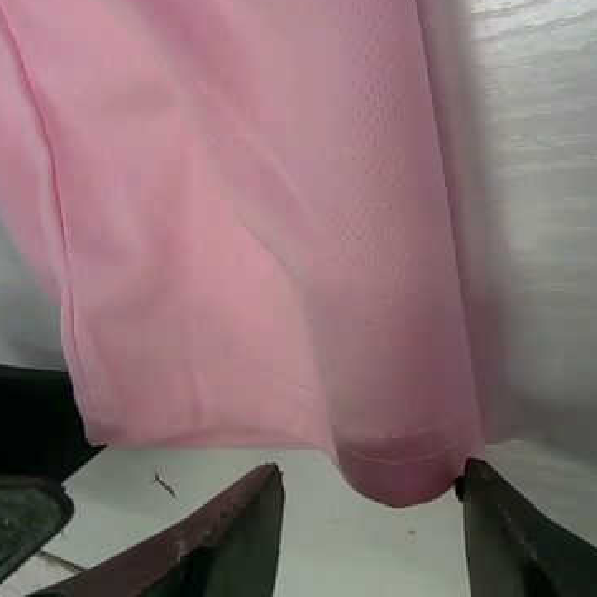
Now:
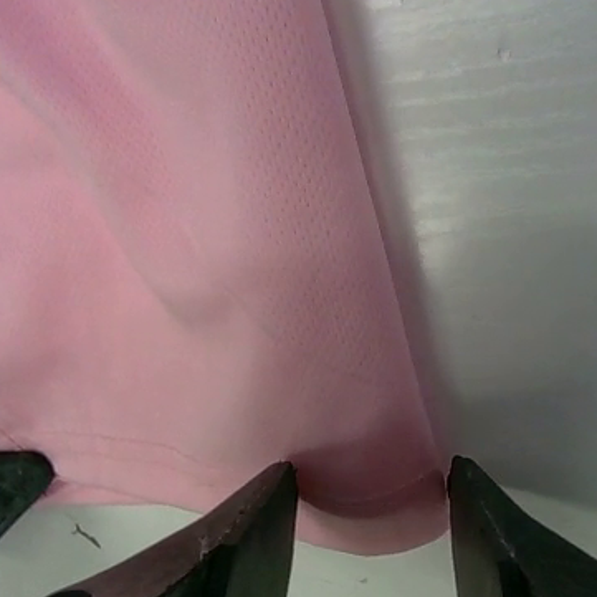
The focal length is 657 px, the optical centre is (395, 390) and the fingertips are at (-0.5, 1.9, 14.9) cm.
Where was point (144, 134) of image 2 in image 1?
[256, 87]
